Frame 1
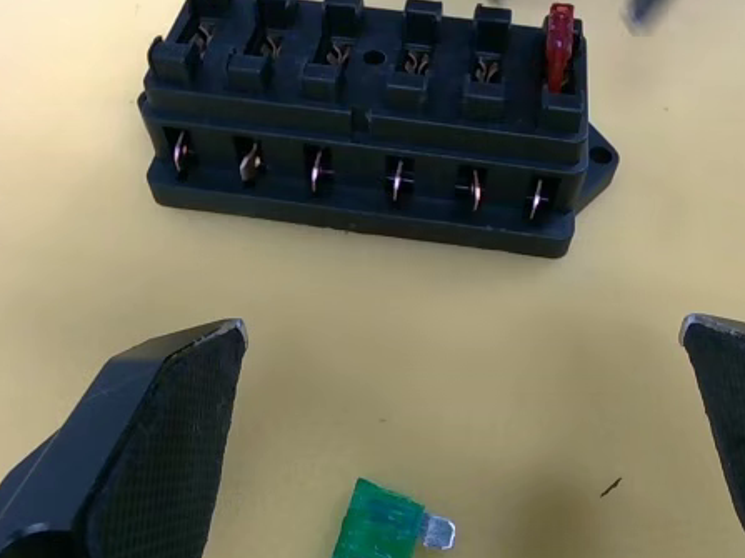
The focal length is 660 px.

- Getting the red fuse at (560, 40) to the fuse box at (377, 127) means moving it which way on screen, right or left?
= left
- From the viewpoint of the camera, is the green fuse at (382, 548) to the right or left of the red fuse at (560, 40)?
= left
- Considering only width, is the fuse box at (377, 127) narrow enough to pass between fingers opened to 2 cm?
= No
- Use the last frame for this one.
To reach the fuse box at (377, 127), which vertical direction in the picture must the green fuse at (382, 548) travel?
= up
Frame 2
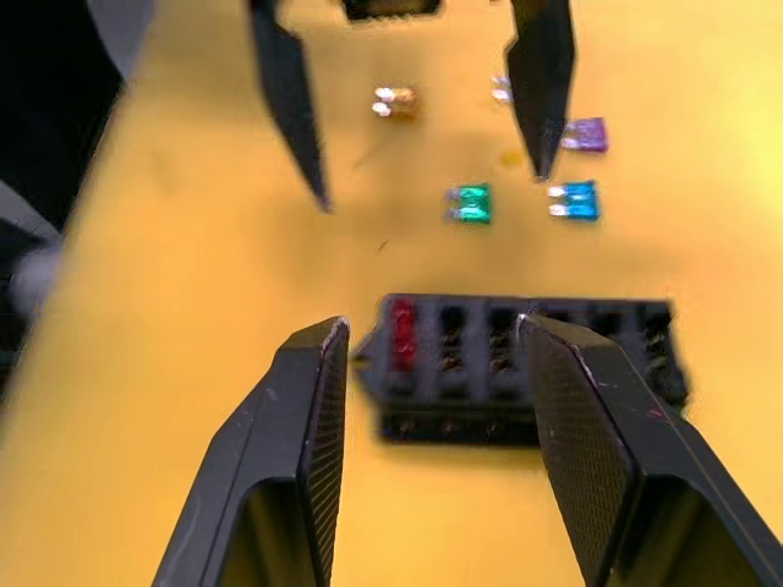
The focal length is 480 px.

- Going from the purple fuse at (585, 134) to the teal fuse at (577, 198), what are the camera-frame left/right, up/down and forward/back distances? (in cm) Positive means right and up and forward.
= [-1.0, -3.3, -1.6]
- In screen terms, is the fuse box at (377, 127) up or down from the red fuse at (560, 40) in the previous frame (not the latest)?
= down
